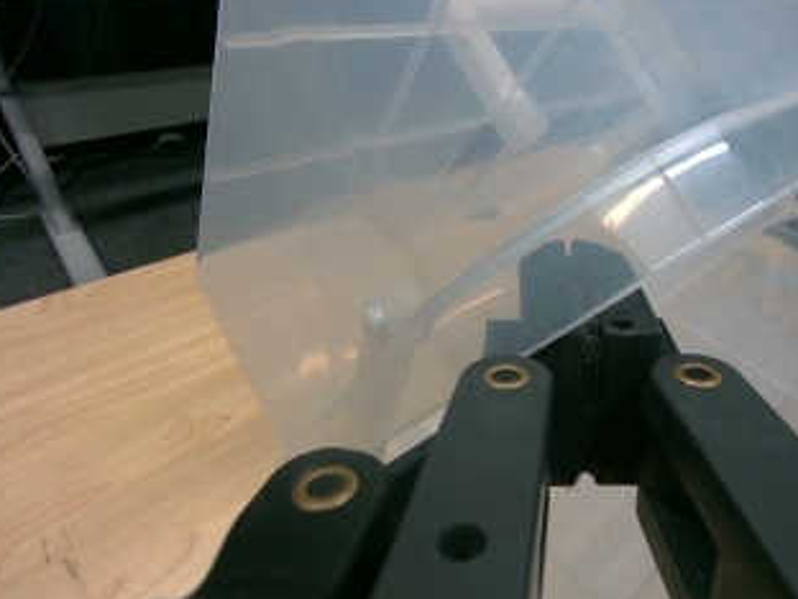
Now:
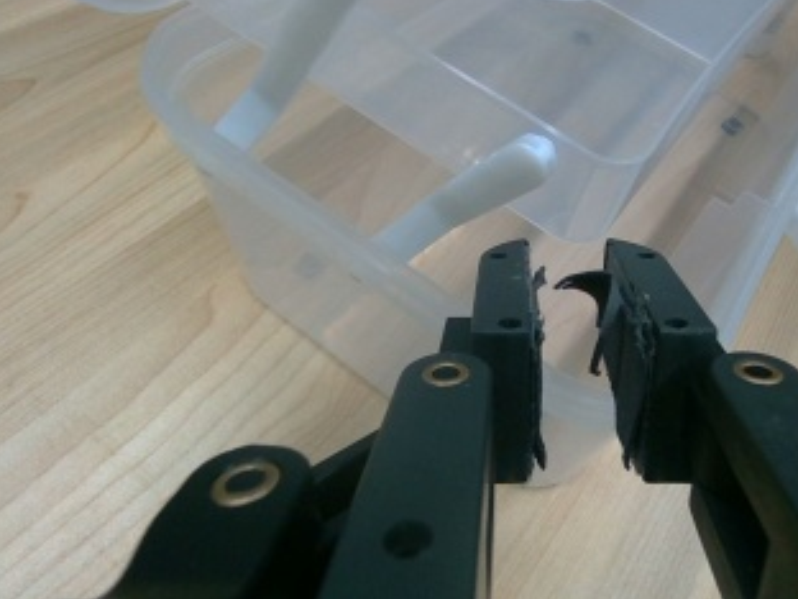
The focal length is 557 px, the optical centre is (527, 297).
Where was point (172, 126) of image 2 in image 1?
hidden
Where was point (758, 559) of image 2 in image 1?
on the gripper
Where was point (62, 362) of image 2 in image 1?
out of view
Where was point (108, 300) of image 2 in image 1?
out of view
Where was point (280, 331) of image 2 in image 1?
out of view
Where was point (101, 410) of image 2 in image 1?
out of view
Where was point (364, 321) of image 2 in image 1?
out of view
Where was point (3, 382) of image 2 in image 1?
out of view
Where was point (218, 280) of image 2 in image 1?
out of view
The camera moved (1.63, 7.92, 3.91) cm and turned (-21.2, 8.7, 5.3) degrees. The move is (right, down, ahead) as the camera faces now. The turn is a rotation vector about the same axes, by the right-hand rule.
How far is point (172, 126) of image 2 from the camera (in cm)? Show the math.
Match in image 1: hidden, so can't triangulate
Estimated depth ≈ 15.9 cm
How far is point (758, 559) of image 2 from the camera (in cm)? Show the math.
Match in image 1: it moves with the camera, so can't triangulate
Estimated depth ≈ 6.8 cm
